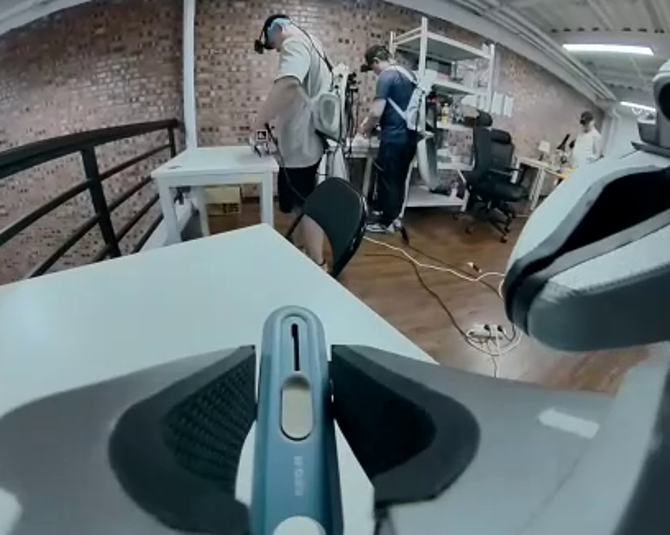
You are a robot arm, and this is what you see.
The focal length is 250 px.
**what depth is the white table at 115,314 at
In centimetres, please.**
About 27.6 centimetres from the camera.

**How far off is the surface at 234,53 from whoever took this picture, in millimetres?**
1766 millimetres or so.

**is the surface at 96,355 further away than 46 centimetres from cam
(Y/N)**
N

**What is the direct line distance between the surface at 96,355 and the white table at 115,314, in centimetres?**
I get 7.5 centimetres.

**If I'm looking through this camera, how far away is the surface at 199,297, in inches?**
I'd say 13.1 inches.

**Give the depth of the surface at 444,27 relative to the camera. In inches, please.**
Approximately 85.3 inches.

